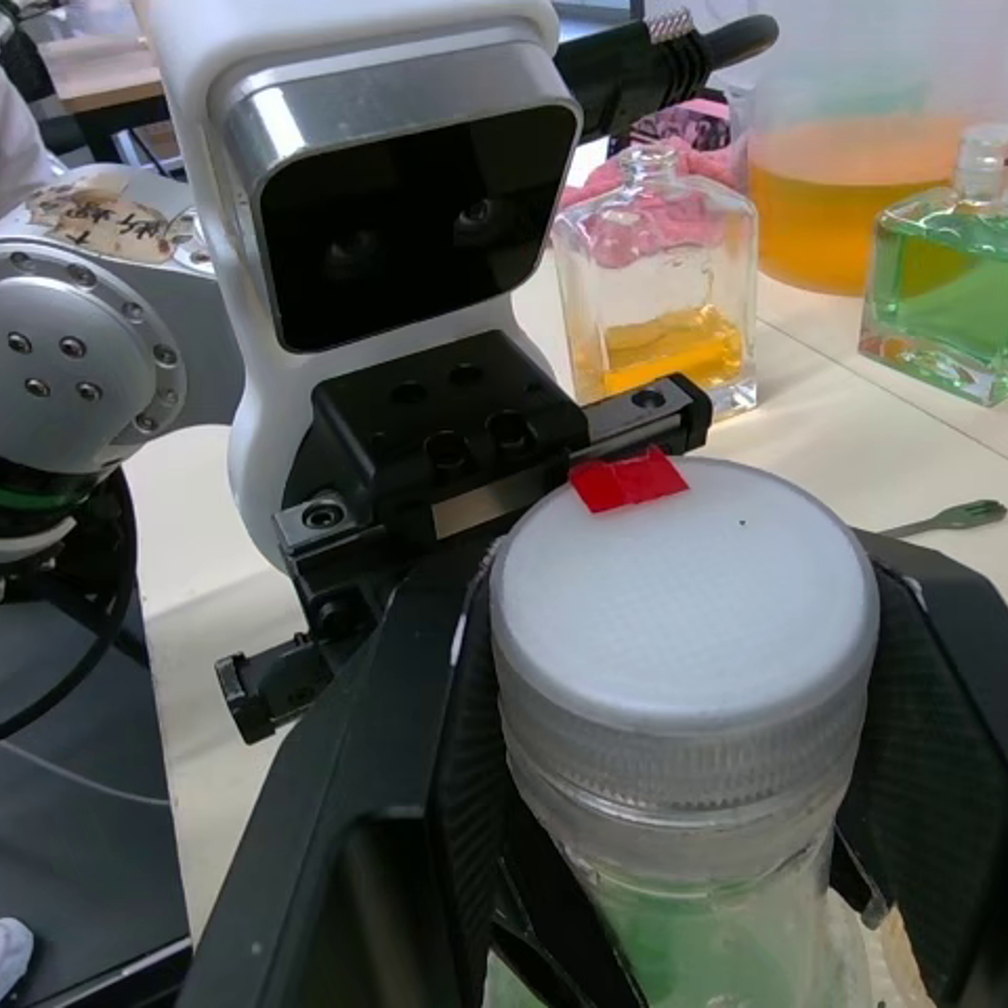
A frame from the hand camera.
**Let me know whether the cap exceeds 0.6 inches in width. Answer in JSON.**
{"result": true}

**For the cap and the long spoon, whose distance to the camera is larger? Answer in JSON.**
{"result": "long spoon"}

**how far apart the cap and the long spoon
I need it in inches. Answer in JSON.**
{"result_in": 12.7}

